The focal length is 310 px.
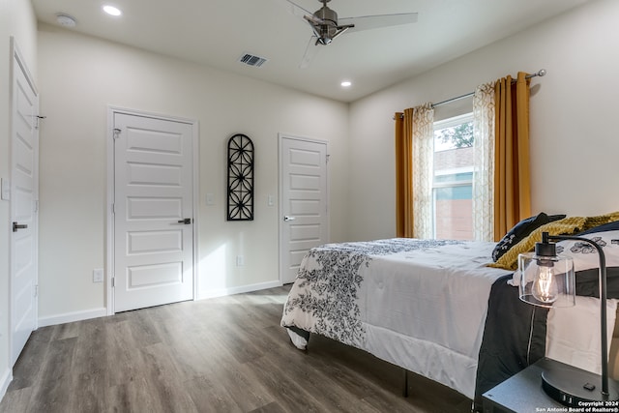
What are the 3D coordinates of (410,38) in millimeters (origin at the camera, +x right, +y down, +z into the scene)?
(1009, -1681, 3129)

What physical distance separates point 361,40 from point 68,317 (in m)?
3.86

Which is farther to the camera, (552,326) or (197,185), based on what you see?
(197,185)

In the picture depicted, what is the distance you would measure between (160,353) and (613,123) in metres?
3.88

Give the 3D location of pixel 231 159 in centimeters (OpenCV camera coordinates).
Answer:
(-95, -58, 384)

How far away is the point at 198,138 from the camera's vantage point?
3619mm

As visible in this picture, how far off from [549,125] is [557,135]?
12cm

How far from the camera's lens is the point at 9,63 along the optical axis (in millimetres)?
1935

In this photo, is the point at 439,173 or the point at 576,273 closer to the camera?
the point at 576,273

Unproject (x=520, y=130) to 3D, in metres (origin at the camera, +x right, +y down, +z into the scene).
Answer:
(1.98, -0.72, 2.93)

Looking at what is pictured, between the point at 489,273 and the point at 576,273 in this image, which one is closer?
the point at 576,273

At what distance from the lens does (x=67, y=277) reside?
2.90 meters

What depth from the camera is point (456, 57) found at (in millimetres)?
3525

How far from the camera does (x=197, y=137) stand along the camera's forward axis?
3609mm

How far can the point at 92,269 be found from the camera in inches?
119

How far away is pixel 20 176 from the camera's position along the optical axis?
226 cm

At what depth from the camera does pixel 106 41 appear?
3.12 meters

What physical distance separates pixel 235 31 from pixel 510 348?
3.24 m

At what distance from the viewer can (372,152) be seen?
4578 mm

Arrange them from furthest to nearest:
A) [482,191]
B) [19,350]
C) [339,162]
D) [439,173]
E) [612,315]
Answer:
[339,162] > [439,173] > [482,191] > [19,350] > [612,315]

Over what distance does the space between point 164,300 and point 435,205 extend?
332 cm

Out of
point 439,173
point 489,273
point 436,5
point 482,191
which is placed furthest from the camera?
point 439,173

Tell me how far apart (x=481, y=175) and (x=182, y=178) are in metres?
3.21
